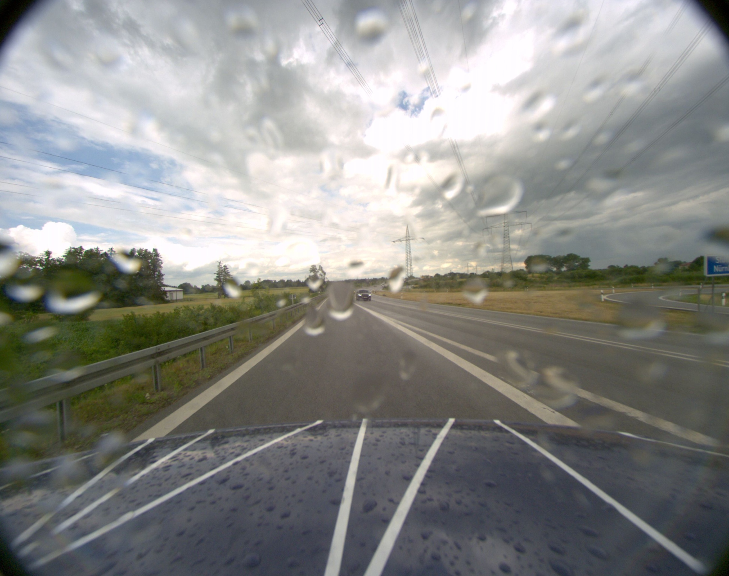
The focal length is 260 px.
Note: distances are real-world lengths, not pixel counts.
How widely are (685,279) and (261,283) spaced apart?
10829cm

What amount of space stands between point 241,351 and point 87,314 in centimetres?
6301

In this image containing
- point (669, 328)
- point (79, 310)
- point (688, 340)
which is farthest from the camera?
point (79, 310)

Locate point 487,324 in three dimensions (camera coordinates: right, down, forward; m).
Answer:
(5.16, 1.45, 10.87)

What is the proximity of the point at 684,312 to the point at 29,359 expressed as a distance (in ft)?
93.4

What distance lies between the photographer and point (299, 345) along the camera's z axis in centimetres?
786

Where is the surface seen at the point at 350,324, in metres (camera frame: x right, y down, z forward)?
(-0.72, 1.54, 11.62)

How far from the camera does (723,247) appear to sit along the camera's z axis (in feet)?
29.0

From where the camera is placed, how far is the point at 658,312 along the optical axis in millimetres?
15204

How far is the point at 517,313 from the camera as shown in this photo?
16.1m

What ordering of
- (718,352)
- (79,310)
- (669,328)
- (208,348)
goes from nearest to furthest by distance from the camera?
(208,348) < (718,352) < (669,328) < (79,310)

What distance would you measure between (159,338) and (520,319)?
15.0 m

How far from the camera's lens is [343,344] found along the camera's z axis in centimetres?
781

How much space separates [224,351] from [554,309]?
2090cm

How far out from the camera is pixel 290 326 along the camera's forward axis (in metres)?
12.2

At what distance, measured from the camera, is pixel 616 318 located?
1355cm

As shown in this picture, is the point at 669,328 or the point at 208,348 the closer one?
the point at 208,348

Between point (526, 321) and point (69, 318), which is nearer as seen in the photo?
point (526, 321)

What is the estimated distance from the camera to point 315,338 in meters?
8.80

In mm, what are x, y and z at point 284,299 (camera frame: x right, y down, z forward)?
(-7204, 794, 22532)

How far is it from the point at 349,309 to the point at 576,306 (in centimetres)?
1794

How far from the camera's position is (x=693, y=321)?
37.7 feet

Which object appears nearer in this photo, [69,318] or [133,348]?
[133,348]
